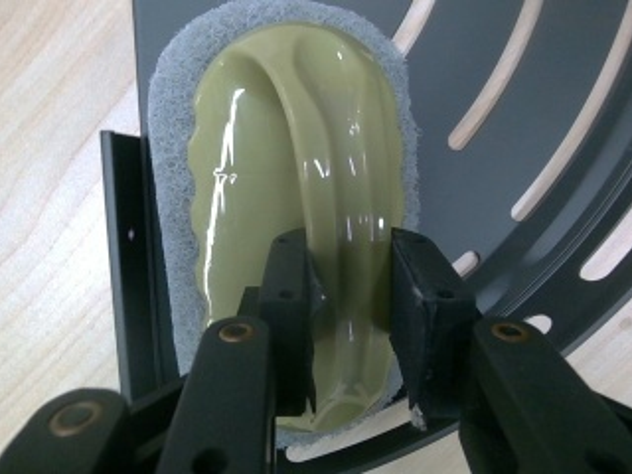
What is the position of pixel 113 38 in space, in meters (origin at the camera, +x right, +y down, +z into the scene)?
(-0.071, -0.069, 0.148)

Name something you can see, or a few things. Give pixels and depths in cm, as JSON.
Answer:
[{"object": "pale green scrubber", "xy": [285, 166], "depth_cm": 10.7}, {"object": "dark grey quarter-round slotted rack", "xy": [569, 119], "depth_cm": 17.3}]

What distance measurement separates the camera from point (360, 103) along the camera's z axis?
9.7cm

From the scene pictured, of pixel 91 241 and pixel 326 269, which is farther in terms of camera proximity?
pixel 91 241

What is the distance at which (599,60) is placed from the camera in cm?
17.0

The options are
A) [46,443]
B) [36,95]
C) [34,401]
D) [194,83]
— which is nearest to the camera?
[46,443]

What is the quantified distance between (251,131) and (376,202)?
3.5cm

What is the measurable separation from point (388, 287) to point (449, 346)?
0.029 meters

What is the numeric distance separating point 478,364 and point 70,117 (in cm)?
15.4

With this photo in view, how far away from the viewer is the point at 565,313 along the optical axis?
16.1 cm

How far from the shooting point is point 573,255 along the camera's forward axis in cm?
17.9

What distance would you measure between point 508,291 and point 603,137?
7.3cm

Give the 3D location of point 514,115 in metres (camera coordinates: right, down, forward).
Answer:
(0.078, -0.048, 0.170)

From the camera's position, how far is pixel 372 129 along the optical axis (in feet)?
0.324

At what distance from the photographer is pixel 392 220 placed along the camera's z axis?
0.110 metres

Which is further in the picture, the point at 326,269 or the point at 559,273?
the point at 559,273

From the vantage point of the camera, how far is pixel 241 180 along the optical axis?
0.357 ft

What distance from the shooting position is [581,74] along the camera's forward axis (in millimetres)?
170
